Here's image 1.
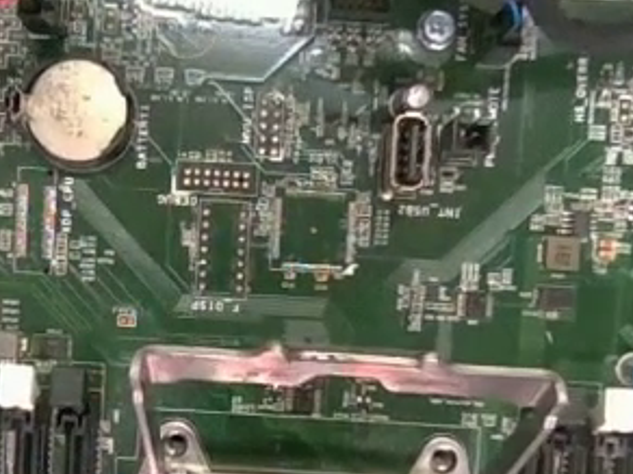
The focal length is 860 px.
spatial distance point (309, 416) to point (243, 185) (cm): 5.0
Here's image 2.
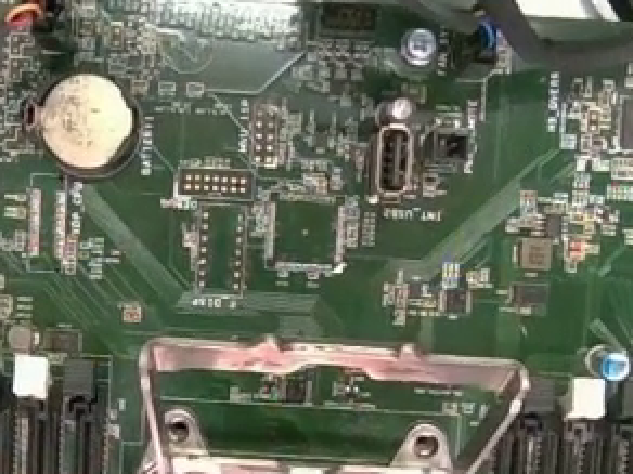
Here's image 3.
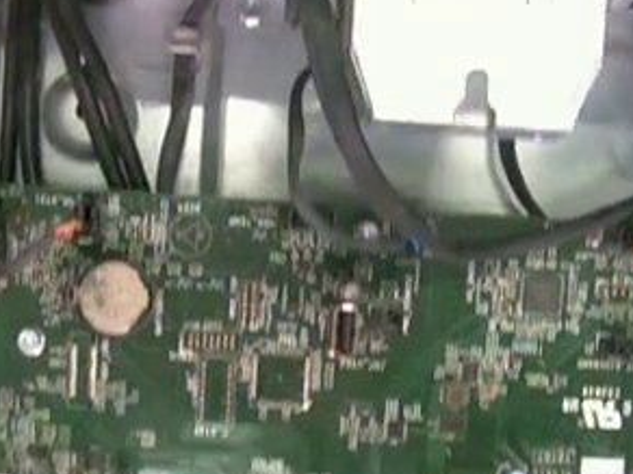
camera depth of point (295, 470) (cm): 24.6
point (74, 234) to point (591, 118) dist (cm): 15.8
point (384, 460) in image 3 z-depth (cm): 24.9
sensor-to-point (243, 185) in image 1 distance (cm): 17.9
